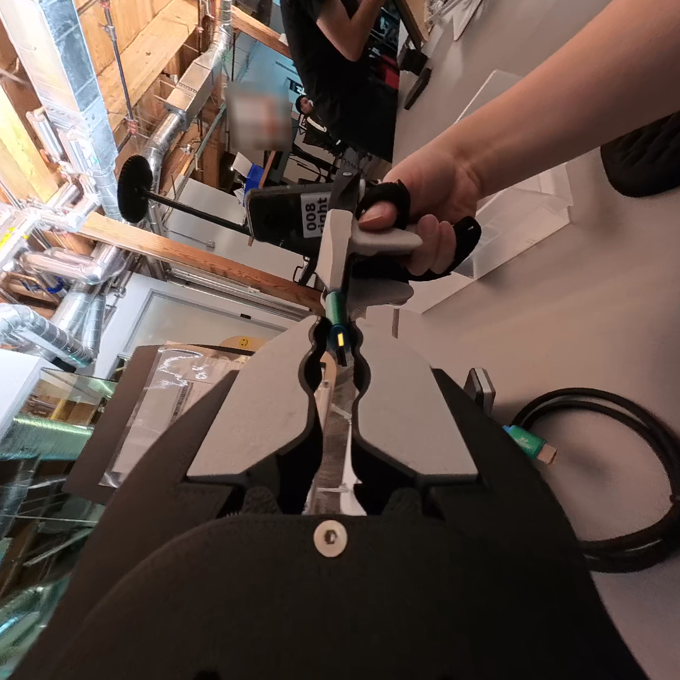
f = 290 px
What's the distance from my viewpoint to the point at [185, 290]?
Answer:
Estimated at 161.2 inches.
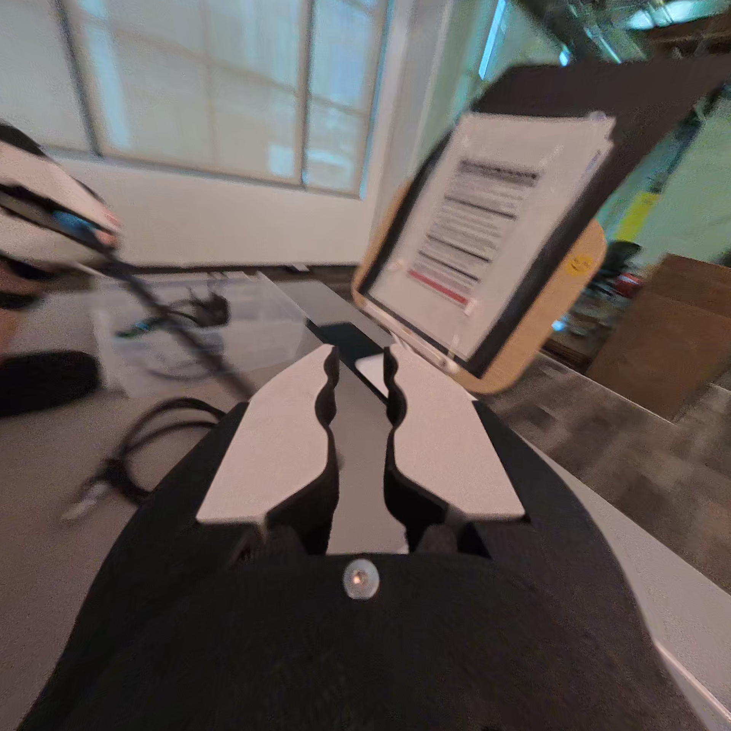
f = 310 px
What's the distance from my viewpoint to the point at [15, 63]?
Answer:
Estimated at 67.8 inches.
